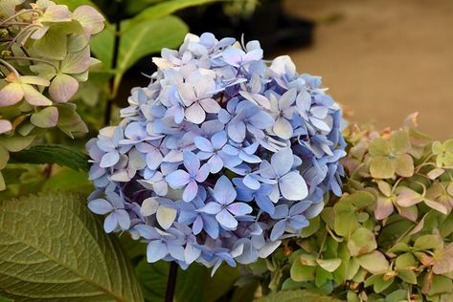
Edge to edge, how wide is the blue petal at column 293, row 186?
~1.8 centimeters
